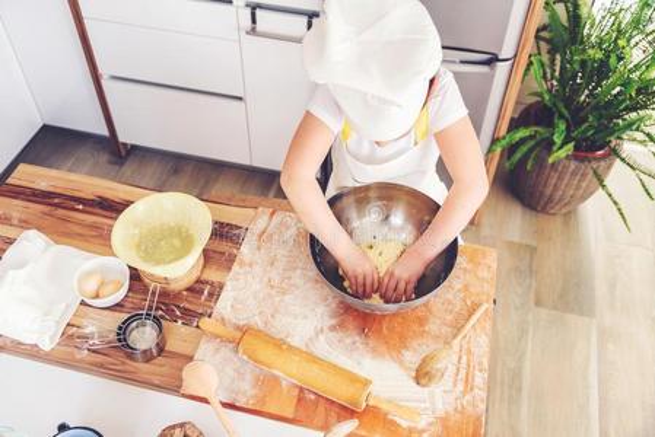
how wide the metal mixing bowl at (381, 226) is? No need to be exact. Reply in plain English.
Looks like 0.3 m.
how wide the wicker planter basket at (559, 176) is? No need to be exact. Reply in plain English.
Looks like 0.3 m.
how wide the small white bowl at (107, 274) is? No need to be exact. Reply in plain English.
Looks like 0.1 m.
